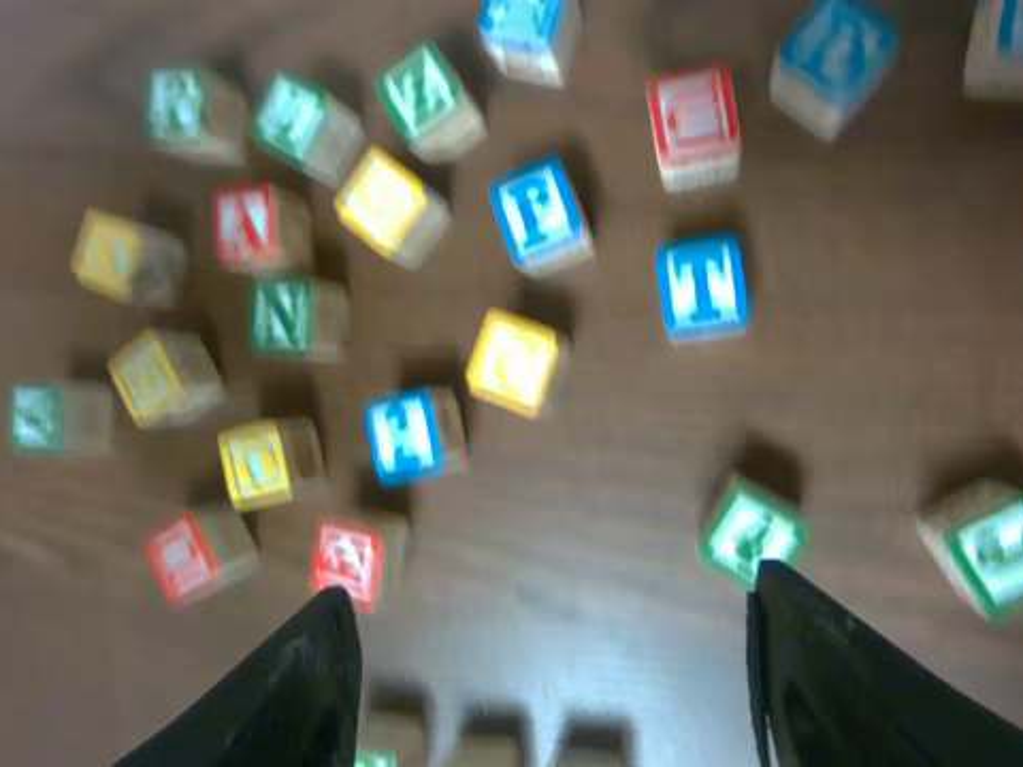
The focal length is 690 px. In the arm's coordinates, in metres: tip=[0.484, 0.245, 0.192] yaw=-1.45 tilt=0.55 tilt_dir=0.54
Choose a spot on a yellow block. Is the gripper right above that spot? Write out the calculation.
Yellow block: at (514, 354)
Where the gripper would land: (652, 498)
Error right in the picture ≈ -0.049 m
Error up in the picture ≈ 0.057 m
Picture right, in the arm's axes = (cos(yaw), sin(yaw)) = (cos(-1.45), sin(-1.45)) = (0.121, -0.993)
Picture up, in the arm's axes = (-sin(yaw), cos(yaw)) = (0.993, 0.121)
Move = error right × picture right + error up × picture up = -0.049 × (0.121, -0.993) + 0.057 × (0.993, 0.121) = (0.051, 0.056) m
Target = tip + move = (0.484, 0.245) + (0.051, 0.056) = (0.535, 0.301) m
Length of the move = √(0.051² + 0.056²) = 0.076 m
Lined up (within 0.02 m)? 0.076 ≥ 0.02, so no
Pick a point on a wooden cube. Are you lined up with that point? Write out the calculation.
Wooden cube: at (126, 254)
Where the gripper would land: (652, 498)
Error right in the picture ≈ -0.231 m
Error up in the picture ≈ 0.106 m
Picture right, in the arm's axes = (cos(yaw), sin(yaw)) = (cos(-1.45), sin(-1.45)) = (0.121, -0.993)
Picture up, in the arm's axes = (-sin(yaw), cos(yaw)) = (0.993, 0.121)
Move = error right × picture right + error up × picture up = -0.231 × (0.121, -0.993) + 0.106 × (0.993, 0.121) = (0.077, 0.242) m
Target = tip + move = (0.484, 0.245) + (0.077, 0.242) = (0.561, 0.487) m
Length of the move = √(0.077² + 0.242²) = 0.254 m
Lined up (within 0.02 m)? 0.254 ≥ 0.02, so no
